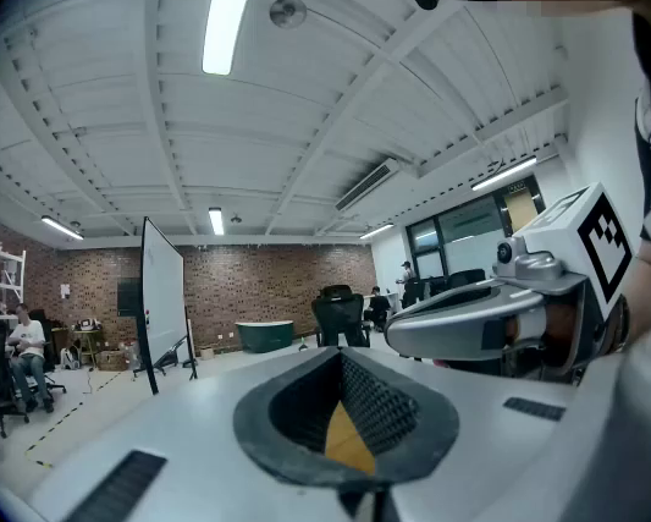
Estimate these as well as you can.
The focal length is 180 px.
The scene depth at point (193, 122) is 4.6 ft.
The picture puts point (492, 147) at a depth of 6.5 ft.
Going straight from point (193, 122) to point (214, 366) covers 12.0 ft.
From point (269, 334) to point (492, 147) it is 17.5 ft.
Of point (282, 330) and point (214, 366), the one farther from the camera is point (282, 330).
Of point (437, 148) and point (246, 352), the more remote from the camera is point (246, 352).
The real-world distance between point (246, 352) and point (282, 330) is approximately 3.1 ft.
